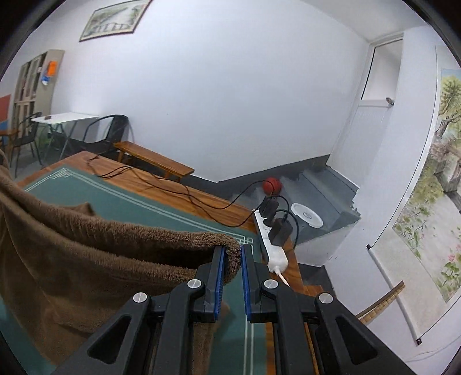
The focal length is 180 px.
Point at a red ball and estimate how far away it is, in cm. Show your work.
Location: (268, 188)
Edges: (262, 187), (281, 185)
Size in the image = sqrt((281 - 262)^2 + (187 - 185)^2) = 19 px
True size: about 22.2 cm
Distance = focal length * true size / size in the image = 180 * 22.2 / 19 = 210.3 cm
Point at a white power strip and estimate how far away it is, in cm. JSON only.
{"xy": [277, 262], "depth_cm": 42.8}
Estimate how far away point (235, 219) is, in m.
0.594
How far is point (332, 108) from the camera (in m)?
1.674
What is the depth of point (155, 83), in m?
1.600
